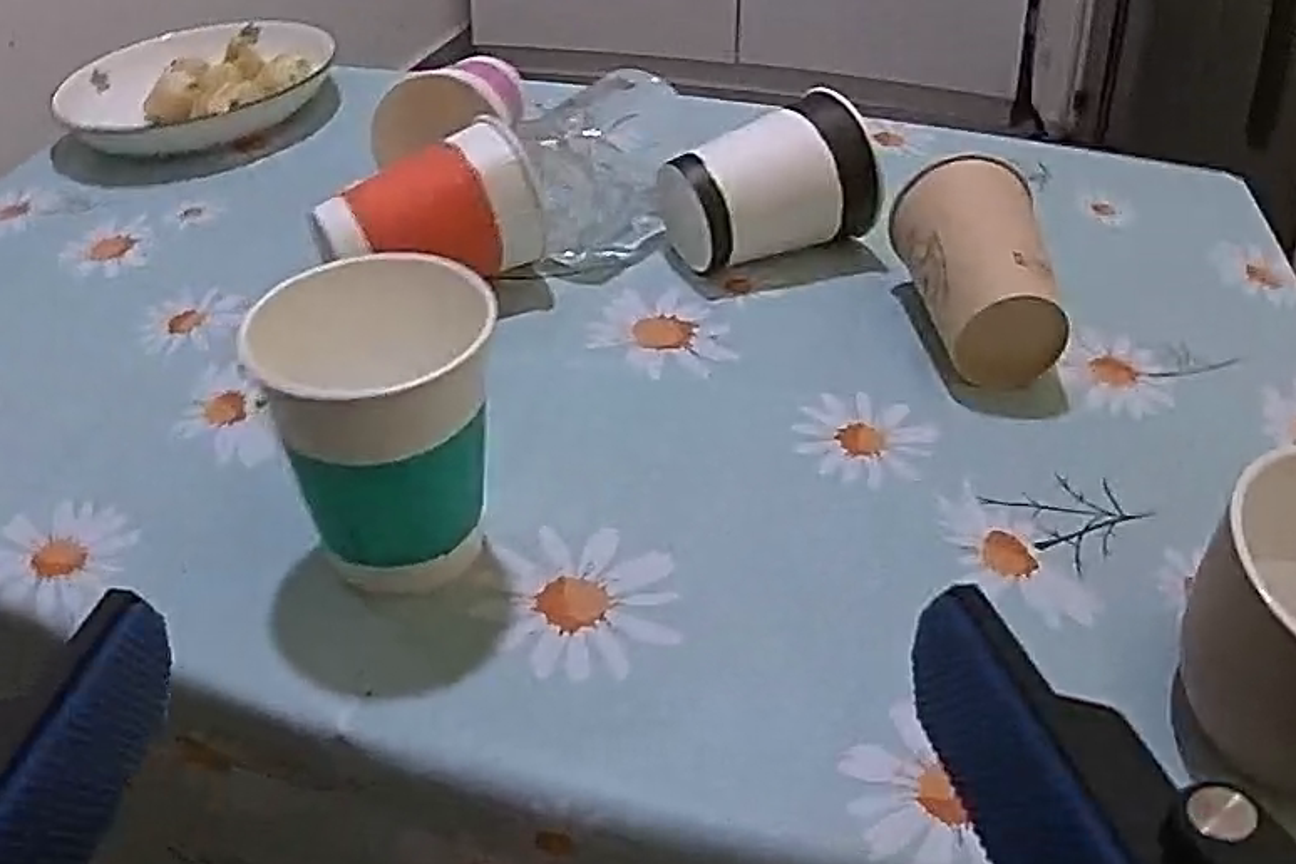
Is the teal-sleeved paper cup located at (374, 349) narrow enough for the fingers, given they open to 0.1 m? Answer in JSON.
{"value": true}
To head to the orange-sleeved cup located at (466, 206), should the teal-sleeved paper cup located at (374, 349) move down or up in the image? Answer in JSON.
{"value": "up"}
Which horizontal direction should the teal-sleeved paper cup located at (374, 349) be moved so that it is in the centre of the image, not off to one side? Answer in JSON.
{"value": "right"}
